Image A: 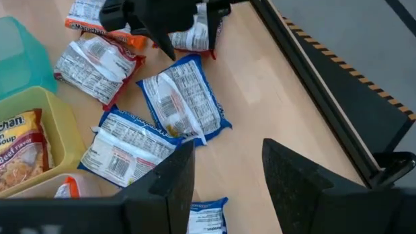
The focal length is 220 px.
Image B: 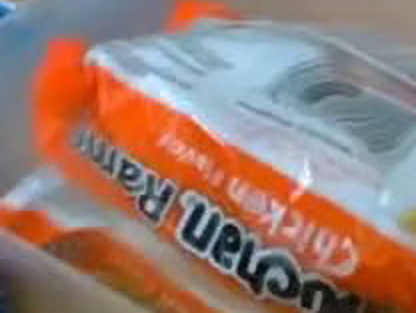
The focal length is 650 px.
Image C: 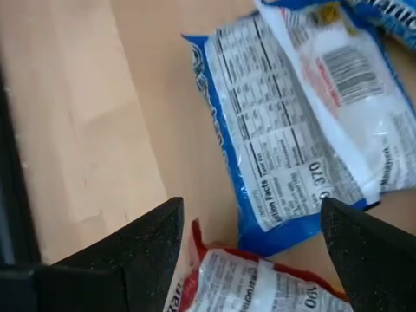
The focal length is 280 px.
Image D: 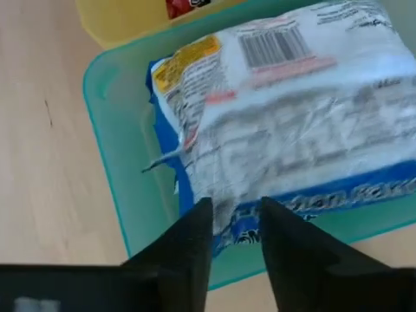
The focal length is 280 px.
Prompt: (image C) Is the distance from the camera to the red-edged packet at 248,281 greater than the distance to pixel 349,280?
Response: yes

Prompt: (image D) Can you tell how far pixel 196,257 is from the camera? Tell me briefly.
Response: Depth: 63mm.

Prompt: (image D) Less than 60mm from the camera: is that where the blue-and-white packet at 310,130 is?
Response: no

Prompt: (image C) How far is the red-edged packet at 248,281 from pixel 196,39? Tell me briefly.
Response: 138mm

